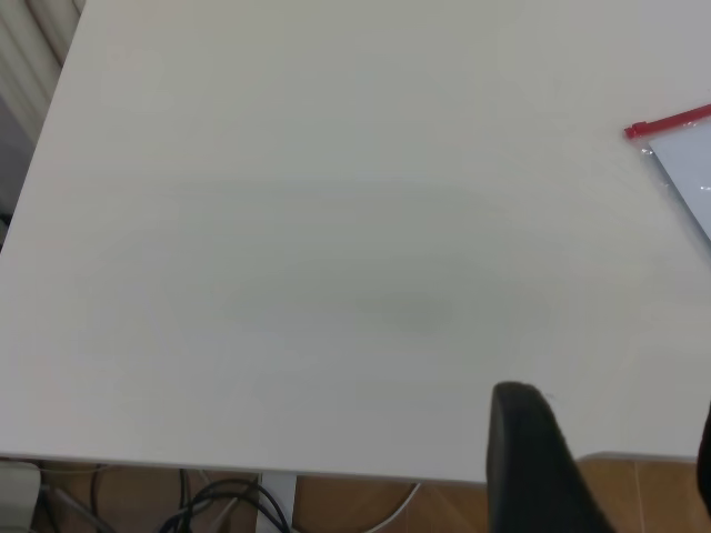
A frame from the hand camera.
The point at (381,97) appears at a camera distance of 57.5 centimeters.
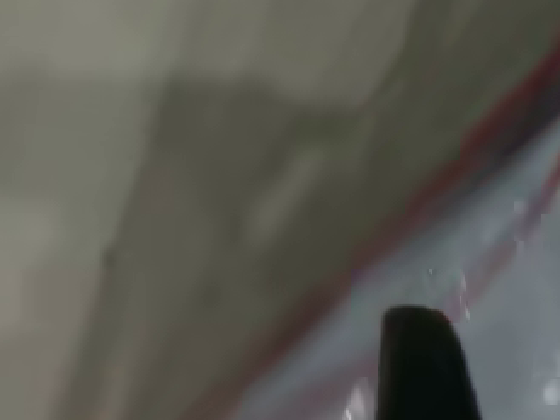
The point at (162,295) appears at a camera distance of 27.8 centimeters.
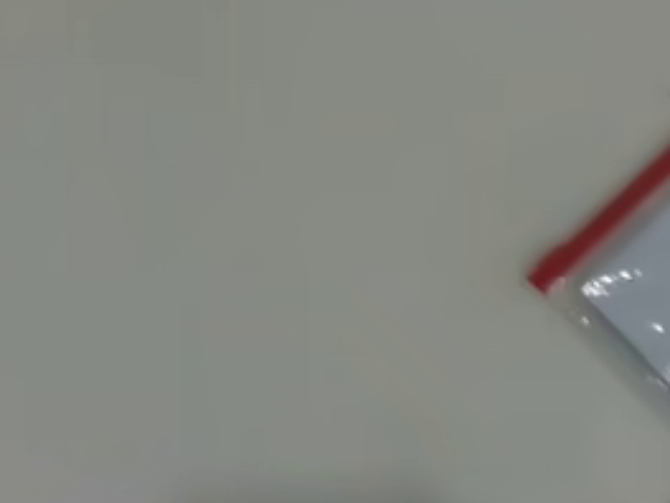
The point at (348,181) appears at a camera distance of 62.1 centimeters.
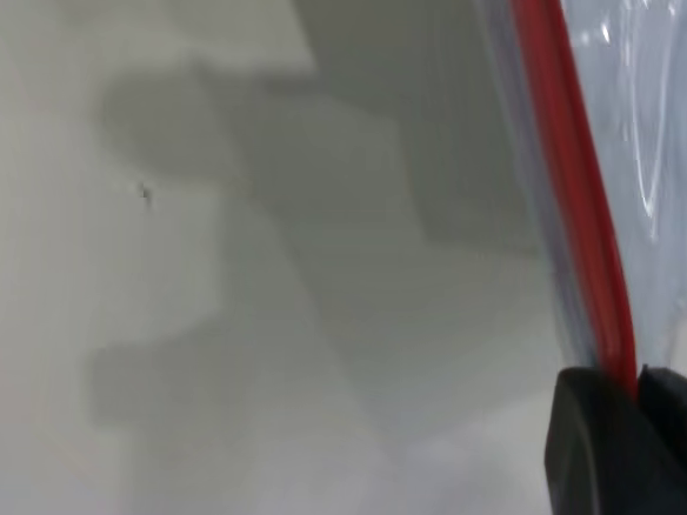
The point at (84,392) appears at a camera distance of 21.0 centimeters.
